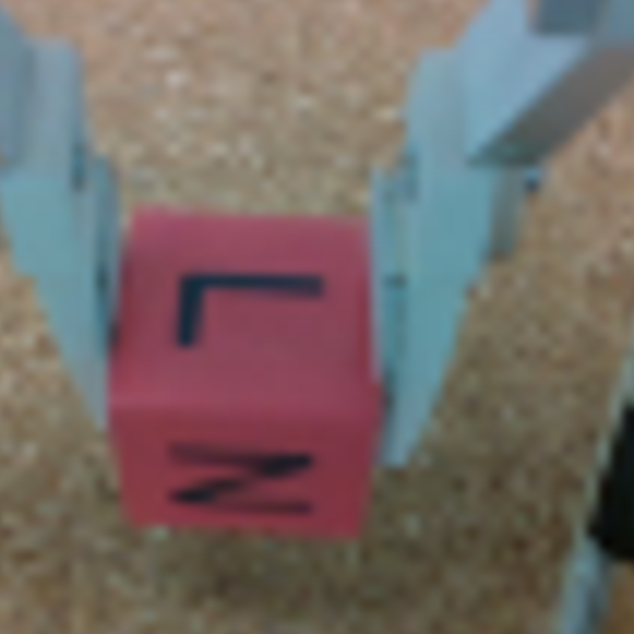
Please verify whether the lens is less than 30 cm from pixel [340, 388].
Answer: Yes.
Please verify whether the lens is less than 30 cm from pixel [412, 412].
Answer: Yes.
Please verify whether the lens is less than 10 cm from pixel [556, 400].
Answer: No.
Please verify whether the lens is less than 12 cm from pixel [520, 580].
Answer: No.
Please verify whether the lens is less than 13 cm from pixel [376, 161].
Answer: No.
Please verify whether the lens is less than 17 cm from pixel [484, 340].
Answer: No.
